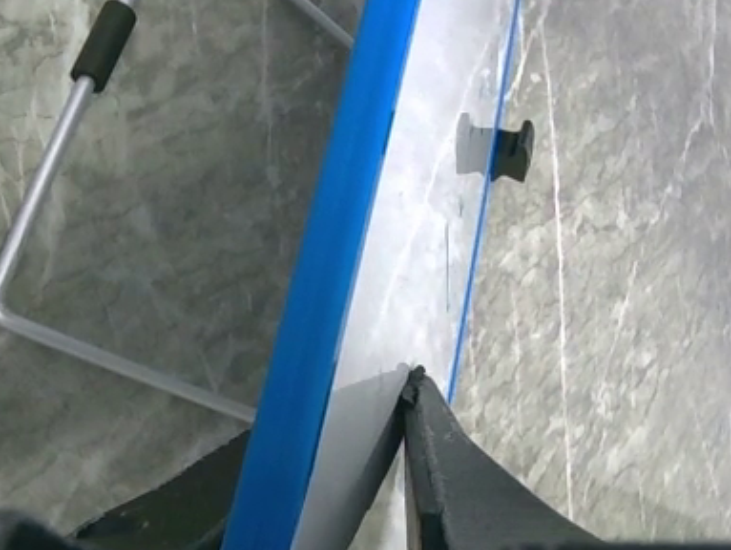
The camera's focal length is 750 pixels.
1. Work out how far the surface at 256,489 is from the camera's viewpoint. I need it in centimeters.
About 7.1 centimeters from the camera.
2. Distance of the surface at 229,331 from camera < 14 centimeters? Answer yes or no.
No.
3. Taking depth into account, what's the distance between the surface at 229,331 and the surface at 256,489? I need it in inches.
I'd say 7.3 inches.
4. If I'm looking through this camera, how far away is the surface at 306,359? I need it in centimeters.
I'd say 7.3 centimeters.
